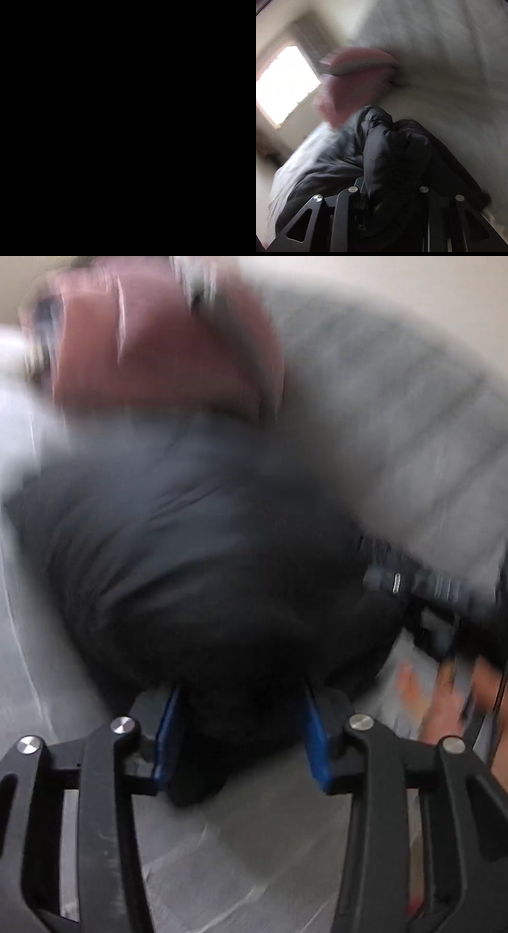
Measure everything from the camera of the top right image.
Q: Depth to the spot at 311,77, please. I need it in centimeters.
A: Around 191.0 centimeters.
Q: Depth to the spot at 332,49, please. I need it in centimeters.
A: Around 173.2 centimeters.
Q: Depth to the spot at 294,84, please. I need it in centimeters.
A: Around 179.2 centimeters.
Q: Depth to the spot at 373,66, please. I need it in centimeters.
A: Around 62.9 centimeters.
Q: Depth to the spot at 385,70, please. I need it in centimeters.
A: Around 67.2 centimeters.
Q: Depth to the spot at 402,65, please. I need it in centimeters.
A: Around 68.1 centimeters.
